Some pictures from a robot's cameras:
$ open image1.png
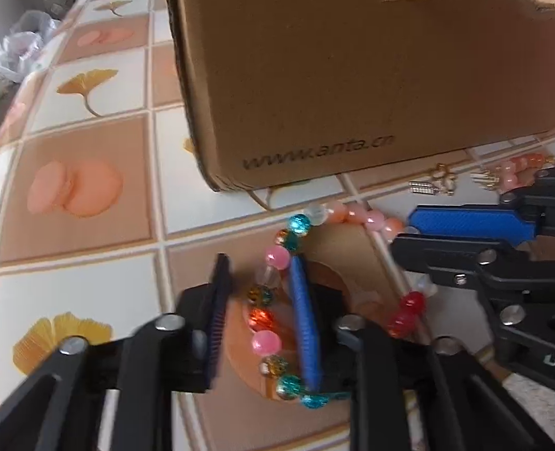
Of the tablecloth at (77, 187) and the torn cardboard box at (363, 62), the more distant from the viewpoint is the tablecloth.
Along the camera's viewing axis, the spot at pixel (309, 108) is 12.6 cm out.
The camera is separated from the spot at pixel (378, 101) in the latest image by 13.2 cm.
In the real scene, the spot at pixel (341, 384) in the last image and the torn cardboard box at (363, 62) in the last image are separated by 11.5 cm, point to point.
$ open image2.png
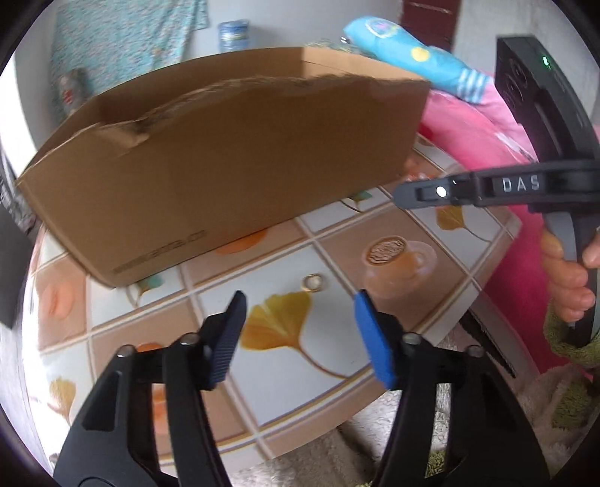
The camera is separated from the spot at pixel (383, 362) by 7.0 cm.
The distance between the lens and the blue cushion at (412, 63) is 47.6 cm.
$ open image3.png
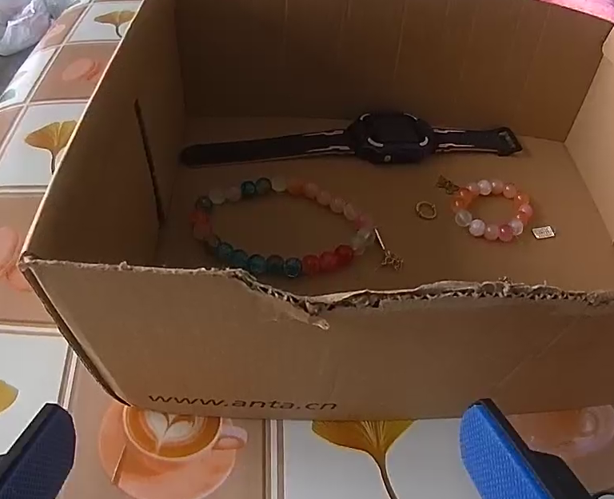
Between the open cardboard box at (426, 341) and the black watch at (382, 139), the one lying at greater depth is the black watch.
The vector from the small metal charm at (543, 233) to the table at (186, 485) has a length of 25.0 cm.
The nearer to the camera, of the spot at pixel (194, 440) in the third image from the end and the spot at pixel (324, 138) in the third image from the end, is the spot at pixel (194, 440) in the third image from the end.
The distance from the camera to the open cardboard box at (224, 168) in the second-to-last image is 11.8 cm.
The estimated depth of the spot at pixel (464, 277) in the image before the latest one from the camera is 15.4 cm.
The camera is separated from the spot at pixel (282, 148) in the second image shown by 12.9 cm.
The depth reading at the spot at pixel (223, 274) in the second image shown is 15.0 cm.
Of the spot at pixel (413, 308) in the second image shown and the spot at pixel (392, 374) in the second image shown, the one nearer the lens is the spot at pixel (392, 374) in the second image shown.
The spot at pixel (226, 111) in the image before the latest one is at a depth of 9.3 cm.
